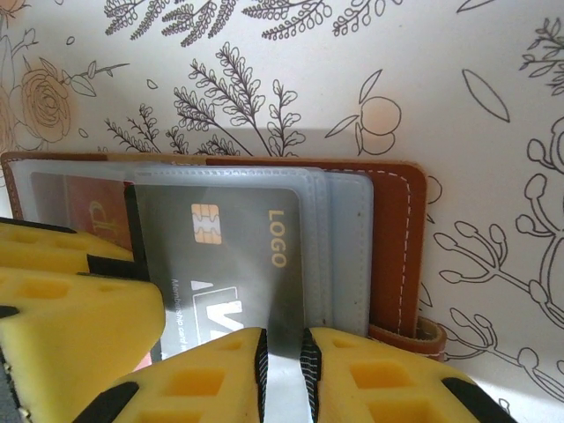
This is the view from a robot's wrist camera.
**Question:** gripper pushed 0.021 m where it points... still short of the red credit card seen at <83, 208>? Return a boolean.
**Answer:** true

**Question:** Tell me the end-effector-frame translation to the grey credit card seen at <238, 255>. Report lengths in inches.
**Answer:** left: 0.5 in, up: 0.9 in and forward: 0.3 in

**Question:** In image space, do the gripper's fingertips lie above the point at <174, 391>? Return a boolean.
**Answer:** true

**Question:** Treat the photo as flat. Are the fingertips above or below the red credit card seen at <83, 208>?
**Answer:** below

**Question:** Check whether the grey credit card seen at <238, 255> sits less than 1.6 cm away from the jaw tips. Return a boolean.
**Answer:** false

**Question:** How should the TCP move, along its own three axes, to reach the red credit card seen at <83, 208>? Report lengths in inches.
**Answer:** left: 2.8 in, up: 0.9 in and forward: 1.5 in

